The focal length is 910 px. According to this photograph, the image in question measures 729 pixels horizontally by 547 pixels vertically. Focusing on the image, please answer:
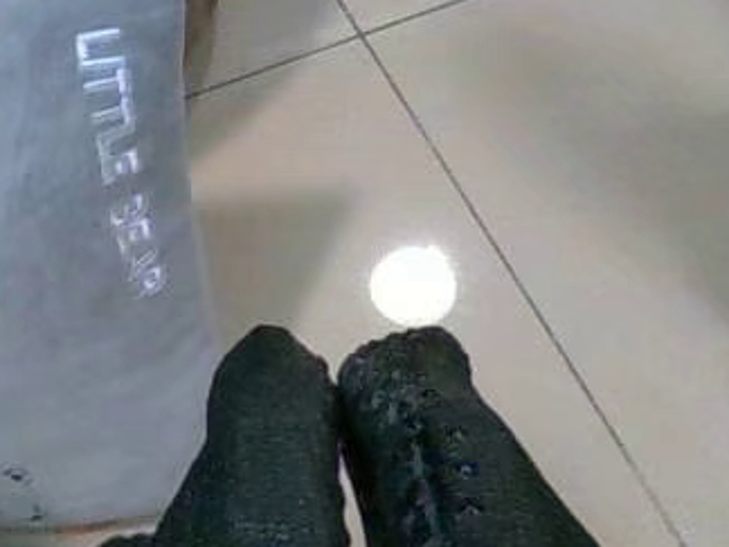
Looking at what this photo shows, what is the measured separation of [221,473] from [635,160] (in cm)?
85.0

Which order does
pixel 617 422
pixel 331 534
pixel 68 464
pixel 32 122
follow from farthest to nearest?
pixel 617 422
pixel 68 464
pixel 32 122
pixel 331 534

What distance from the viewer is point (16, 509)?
61.3 cm

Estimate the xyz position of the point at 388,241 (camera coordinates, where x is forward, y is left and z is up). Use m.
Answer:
(0.817, -0.018, 0.027)

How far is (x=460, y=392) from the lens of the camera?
0.273 feet

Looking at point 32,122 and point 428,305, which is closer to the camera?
point 32,122

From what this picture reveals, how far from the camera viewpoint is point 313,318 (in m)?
0.776

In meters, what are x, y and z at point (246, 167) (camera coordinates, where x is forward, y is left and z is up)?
(0.844, 0.112, 0.097)

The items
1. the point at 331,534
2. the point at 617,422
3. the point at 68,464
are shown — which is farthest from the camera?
the point at 617,422

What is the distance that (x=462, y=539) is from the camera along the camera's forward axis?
0.208 feet

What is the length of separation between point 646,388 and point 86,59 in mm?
520

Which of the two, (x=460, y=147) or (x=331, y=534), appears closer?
(x=331, y=534)

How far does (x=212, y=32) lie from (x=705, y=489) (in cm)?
58.8

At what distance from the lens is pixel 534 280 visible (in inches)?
31.73

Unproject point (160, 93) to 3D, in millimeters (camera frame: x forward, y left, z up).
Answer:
(488, 111, 97)

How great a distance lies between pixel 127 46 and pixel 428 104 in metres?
0.460

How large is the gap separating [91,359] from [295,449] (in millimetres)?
491

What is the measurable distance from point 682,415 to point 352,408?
725mm

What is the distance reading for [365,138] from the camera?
2.840ft

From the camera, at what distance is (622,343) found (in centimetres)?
78.1

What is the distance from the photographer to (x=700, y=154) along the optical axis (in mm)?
879

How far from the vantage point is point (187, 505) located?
0.220 ft

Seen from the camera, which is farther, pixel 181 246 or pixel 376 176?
pixel 376 176
